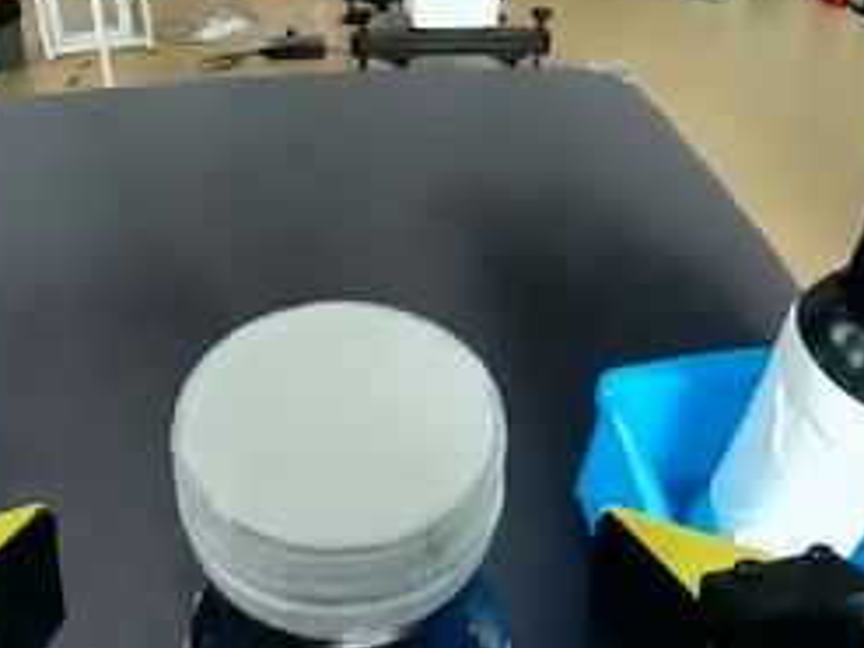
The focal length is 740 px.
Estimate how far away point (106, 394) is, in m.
0.347
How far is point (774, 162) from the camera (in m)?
2.031
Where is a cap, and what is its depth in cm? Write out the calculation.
Pixel: (341, 432)
Endpoints: (176, 472), (501, 472)
Size in pixels = 501 - 176 = 325 px
Actual size ≈ 3.6 cm
Depth = focal length × actual size / size in pixels = 740 × 3.6 / 325 = 8.2 cm
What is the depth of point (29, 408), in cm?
33.7
